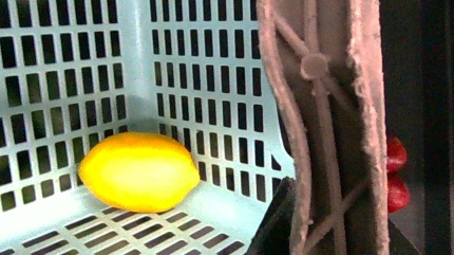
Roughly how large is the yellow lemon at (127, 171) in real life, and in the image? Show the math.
Physical span ≈ 9.0 cm
Edge pixels: (78, 168), (199, 176)
Apparent span = sqrt((199 - 78)^2 + (176 - 168)^2) = 121 px
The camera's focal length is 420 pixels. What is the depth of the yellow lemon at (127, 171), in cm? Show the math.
Distance from the camera = focal length * physical span / apparent span = 420 * 9.0 / 121 = 31.2 cm
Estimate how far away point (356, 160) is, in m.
0.070
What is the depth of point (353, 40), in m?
0.065
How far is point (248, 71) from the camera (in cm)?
29.4
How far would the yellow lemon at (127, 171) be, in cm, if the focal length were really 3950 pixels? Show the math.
Distance from the camera = focal length * physical span / apparent span = 3950 * 9.0 / 121 = 293.8 cm
